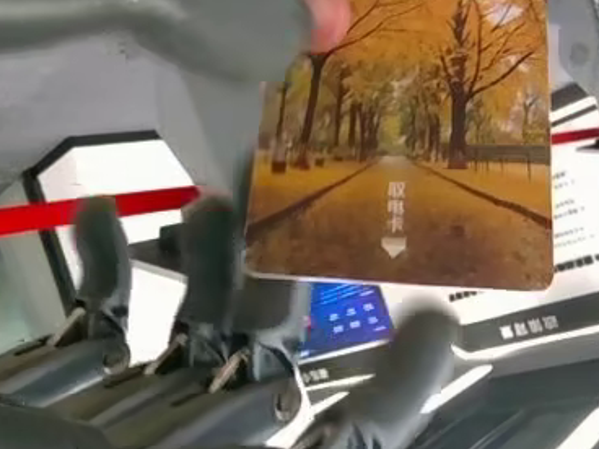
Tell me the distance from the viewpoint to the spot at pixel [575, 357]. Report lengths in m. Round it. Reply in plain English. The range from the camera to the spot at pixel [575, 357] is 5.89 m.
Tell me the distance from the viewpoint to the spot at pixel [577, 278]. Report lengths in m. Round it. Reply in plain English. The range from the camera to the spot at pixel [577, 278] is 6.28 m.
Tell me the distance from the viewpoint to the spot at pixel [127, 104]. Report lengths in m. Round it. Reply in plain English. The range from the camera to the spot at pixel [127, 104] is 3.35 m.
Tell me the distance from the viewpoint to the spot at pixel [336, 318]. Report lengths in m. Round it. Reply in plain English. The range from the camera to the spot at pixel [336, 318] is 6.82 m.
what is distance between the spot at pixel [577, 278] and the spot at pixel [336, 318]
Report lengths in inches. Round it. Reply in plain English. The spot at pixel [577, 278] and the spot at pixel [336, 318] sit about 88 in from each other.
